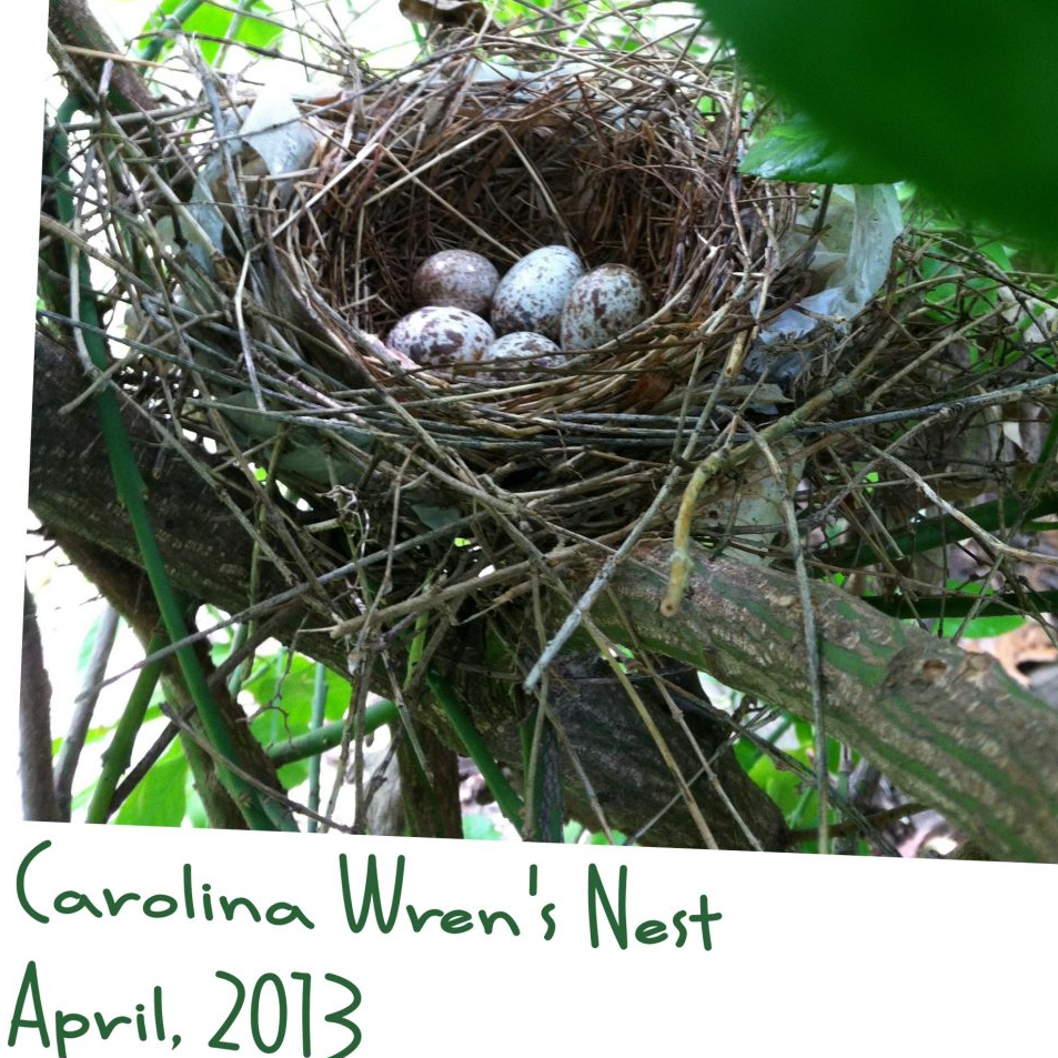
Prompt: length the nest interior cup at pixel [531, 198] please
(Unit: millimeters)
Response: 113

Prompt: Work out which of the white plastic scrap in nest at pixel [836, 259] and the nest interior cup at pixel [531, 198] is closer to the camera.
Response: white plastic scrap in nest

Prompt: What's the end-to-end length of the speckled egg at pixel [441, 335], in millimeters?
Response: 22

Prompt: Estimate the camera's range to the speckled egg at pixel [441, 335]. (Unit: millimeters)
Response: 397

